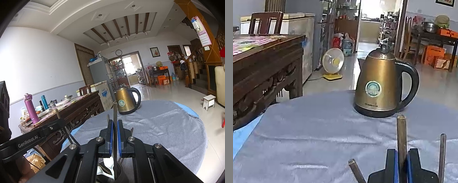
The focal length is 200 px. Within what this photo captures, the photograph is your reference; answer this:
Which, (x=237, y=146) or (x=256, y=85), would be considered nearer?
(x=237, y=146)

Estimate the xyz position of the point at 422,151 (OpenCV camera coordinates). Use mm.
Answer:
(205, 163, 507)

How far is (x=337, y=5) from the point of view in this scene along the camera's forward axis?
4482 millimetres

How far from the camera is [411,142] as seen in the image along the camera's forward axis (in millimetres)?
543

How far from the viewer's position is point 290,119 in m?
0.64

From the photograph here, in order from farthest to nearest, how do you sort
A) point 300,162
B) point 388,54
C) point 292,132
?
point 388,54
point 292,132
point 300,162

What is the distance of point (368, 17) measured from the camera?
15.970 feet

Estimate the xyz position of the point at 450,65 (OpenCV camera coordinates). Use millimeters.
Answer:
(2279, -604, 4035)

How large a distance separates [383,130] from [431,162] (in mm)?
187

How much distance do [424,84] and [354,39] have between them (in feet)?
7.76

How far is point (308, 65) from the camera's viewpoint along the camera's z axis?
9.121ft

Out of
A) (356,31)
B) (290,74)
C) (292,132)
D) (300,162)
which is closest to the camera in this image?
(300,162)

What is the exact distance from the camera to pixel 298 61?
1.09m

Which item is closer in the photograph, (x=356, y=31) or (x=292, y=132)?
(x=292, y=132)

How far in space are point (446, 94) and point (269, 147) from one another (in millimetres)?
2700

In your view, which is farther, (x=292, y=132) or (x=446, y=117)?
(x=446, y=117)

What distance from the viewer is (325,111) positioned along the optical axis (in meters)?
0.71

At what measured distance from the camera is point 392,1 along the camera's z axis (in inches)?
180.93

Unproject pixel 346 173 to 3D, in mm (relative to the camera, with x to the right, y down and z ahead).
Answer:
(-4, 182, 434)

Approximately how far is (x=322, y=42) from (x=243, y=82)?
2.85m

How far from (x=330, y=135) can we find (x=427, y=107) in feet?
1.42

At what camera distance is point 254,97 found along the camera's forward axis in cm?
66.1

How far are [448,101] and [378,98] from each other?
212.0 cm
